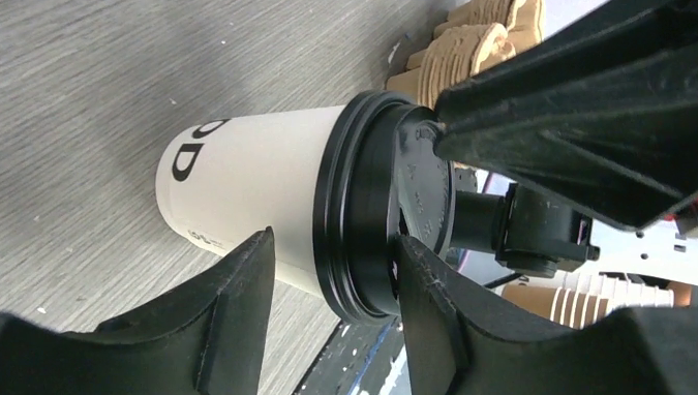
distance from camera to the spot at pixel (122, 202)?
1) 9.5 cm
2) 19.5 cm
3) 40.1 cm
2)
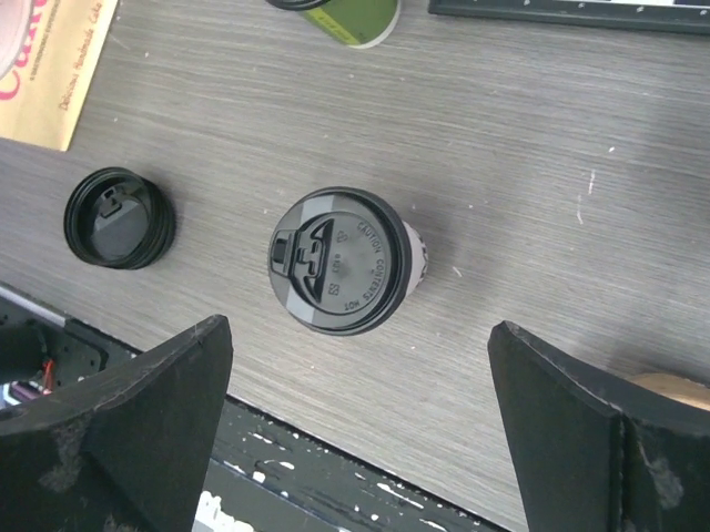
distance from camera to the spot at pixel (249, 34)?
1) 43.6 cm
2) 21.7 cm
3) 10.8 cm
1)
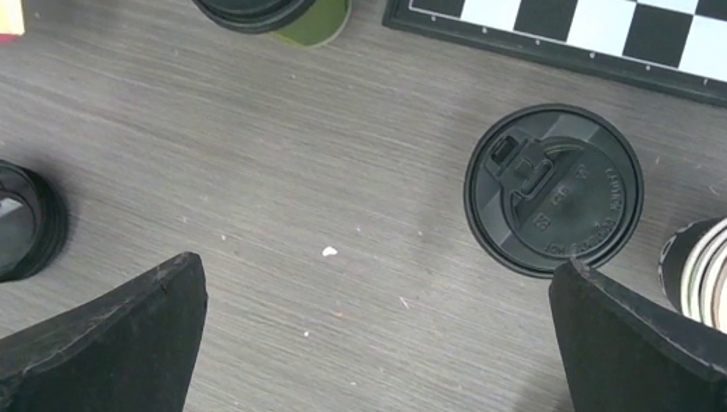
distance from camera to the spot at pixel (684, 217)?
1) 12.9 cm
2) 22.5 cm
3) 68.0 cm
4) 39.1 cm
4)
